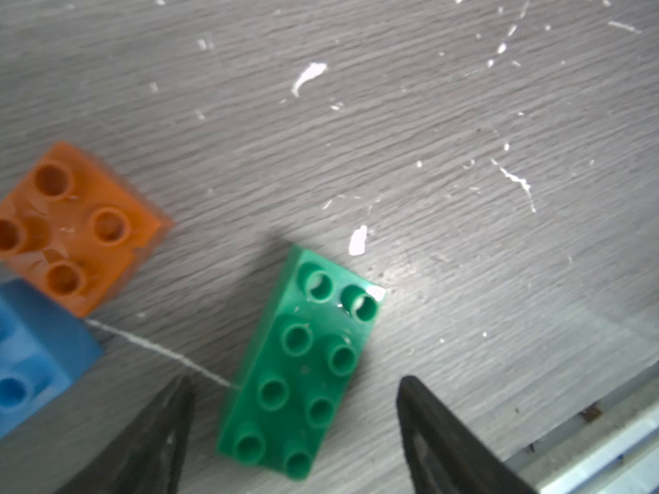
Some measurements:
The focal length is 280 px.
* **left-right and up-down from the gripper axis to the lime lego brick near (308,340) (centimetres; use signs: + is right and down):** [0.6, -2.6]
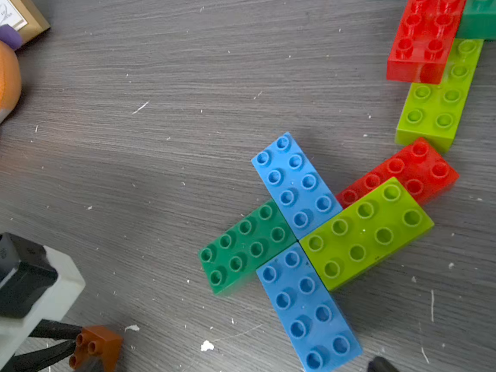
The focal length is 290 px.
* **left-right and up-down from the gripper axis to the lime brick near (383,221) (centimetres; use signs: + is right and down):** [7.8, -0.9]
